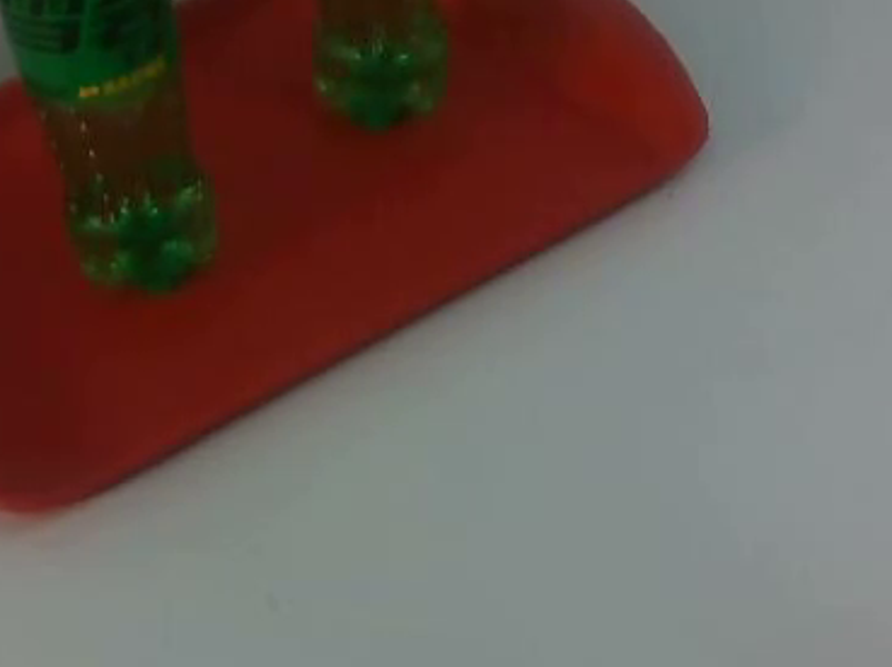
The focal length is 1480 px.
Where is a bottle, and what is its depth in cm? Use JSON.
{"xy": [83, 3], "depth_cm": 50.8}
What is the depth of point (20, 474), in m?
0.547
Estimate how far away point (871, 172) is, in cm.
61.3
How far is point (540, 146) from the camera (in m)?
0.647
